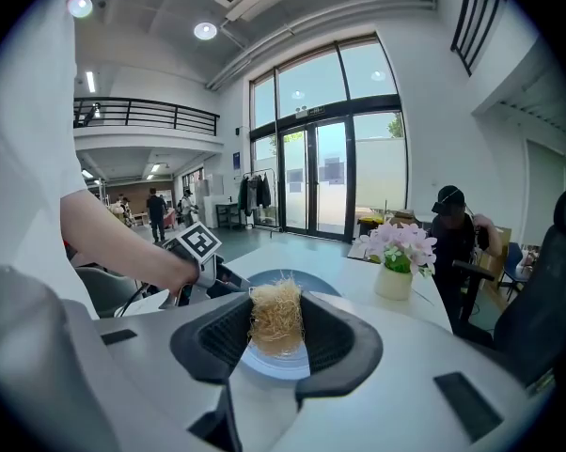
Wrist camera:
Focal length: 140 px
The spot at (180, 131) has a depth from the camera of 268.6 centimeters.
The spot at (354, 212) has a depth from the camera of 246.1 centimeters.
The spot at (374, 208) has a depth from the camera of 224.8 centimeters.
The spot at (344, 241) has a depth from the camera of 266.0 centimeters.
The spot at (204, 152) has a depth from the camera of 390.5 centimeters.
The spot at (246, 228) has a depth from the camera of 390.2 centimeters.
